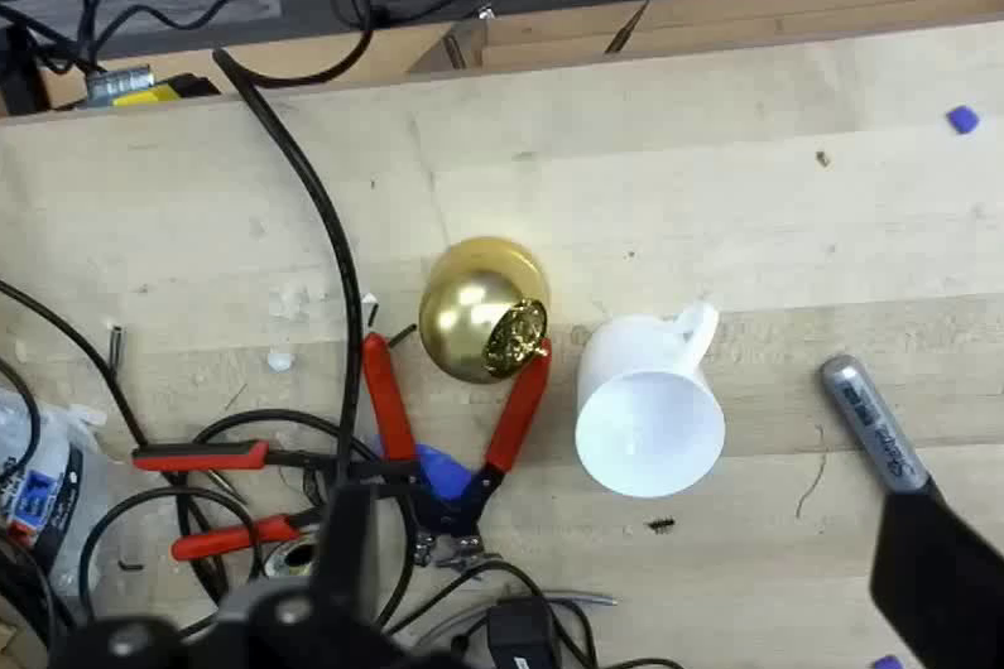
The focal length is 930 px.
<question>how wide the white mug at x=649, y=422 is? No need to be exact.</question>
<answer>0.07 metres.</answer>
<question>In this picture, how far from the camera is the grey marker at x=851, y=390? No need to be exact.</question>
<answer>0.50 metres.</answer>
<question>What size is the white mug at x=649, y=422 along its longest edge? No need to be exact.</question>
<answer>0.10 metres.</answer>
